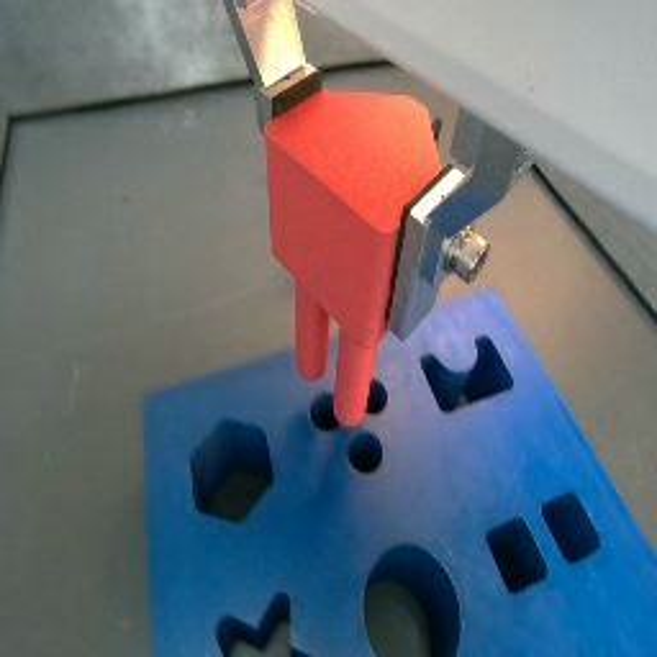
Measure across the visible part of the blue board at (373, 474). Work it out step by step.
Real size: about 23.6 cm
Endpoints: (147, 474), (604, 474)
Size in pixels = 604 - 147 = 457 px
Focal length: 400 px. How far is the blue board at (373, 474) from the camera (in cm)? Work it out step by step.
Depth = focal length * real size / size in pixels = 400 * 23.6 / 457 = 20.7 cm
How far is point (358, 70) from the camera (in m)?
0.520
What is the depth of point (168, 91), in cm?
45.4
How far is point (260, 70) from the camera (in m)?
0.127
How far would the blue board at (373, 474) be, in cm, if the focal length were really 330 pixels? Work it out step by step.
Depth = focal length * real size / size in pixels = 330 * 23.6 / 457 = 17.0 cm
